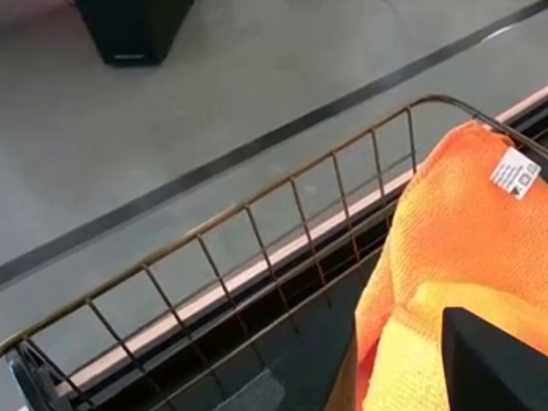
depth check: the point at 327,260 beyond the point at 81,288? no
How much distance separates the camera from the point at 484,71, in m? roughly 1.88 m
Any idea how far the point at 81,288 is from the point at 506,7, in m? roughly 2.01 m
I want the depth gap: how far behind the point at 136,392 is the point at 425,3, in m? roughly 1.93 m
